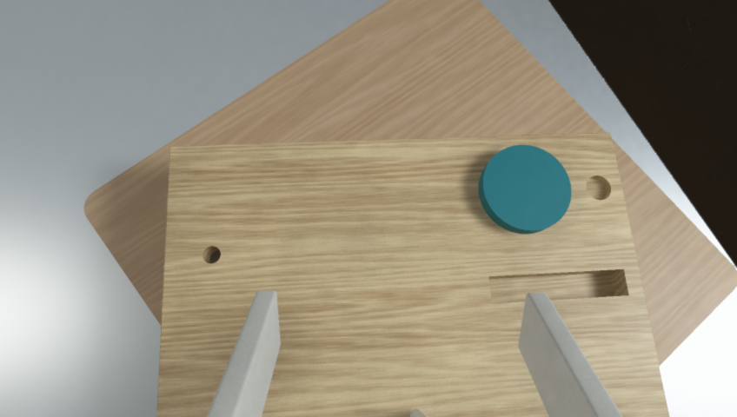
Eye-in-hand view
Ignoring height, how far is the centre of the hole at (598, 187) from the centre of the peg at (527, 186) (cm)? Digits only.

3.9

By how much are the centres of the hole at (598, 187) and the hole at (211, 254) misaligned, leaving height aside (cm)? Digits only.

18.6

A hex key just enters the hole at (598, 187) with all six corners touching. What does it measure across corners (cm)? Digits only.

1.3

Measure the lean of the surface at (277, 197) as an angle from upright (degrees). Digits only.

90

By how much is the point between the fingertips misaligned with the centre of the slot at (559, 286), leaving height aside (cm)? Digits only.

8.5

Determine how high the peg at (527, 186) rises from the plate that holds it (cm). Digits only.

0.8

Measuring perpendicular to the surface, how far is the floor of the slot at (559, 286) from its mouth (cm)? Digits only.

1.2

